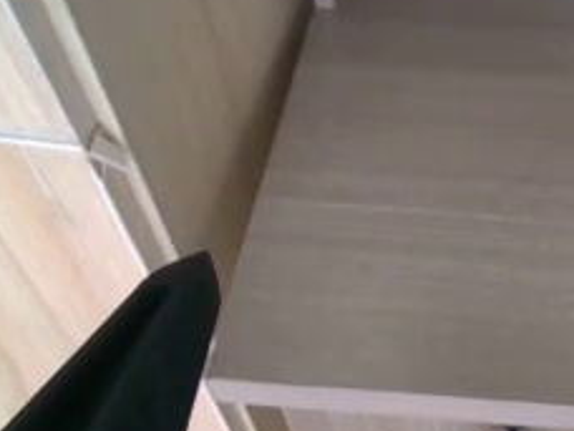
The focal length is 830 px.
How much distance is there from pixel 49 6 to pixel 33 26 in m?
0.011

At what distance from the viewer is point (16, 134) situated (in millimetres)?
453

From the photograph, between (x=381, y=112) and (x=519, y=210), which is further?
(x=381, y=112)

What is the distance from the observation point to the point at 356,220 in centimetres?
52.7

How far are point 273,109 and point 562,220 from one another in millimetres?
240

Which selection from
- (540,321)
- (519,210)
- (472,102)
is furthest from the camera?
(472,102)

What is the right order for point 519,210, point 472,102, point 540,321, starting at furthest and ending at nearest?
1. point 472,102
2. point 519,210
3. point 540,321

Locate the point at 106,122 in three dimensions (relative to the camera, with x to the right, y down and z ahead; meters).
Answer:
(-0.087, -0.044, 0.453)

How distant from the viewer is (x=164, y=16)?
1.598 feet

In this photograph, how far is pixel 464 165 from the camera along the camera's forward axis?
1.792 ft

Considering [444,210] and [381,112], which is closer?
[444,210]

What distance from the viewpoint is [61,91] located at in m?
0.422

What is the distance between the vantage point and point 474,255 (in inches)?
19.52

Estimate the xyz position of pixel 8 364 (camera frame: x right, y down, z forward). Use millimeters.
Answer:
(-209, 116, 684)

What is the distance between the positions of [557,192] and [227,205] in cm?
22.2

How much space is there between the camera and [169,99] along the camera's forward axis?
50.4 cm

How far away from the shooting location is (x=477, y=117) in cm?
57.4

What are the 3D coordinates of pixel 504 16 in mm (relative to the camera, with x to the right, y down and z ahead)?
(165, -150, 641)

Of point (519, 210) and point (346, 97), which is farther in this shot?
point (346, 97)

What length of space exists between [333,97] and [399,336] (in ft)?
0.670

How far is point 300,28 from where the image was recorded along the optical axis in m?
0.680

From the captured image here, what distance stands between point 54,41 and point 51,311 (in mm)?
235

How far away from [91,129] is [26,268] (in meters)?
0.145
